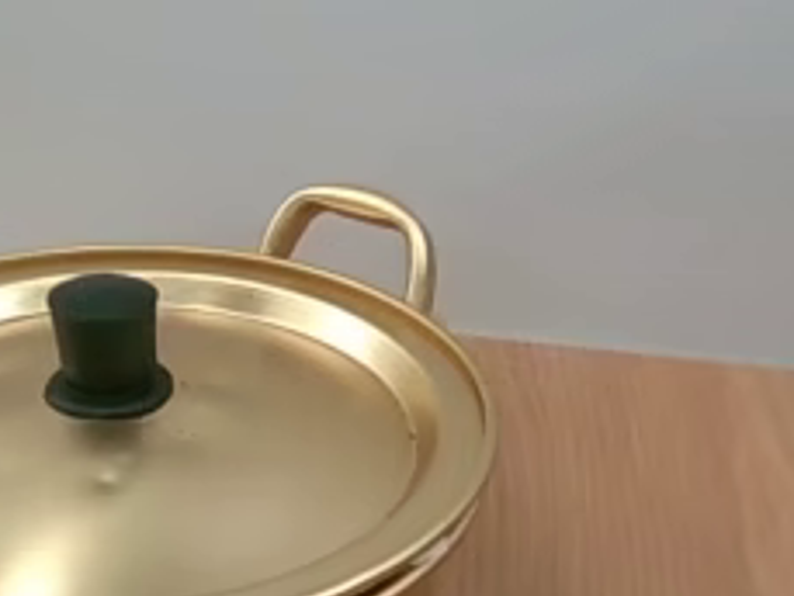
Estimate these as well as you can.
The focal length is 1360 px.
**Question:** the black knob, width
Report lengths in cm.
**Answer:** 2.0

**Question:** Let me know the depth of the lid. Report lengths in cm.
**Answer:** 27.4

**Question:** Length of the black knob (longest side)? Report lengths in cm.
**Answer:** 3.0

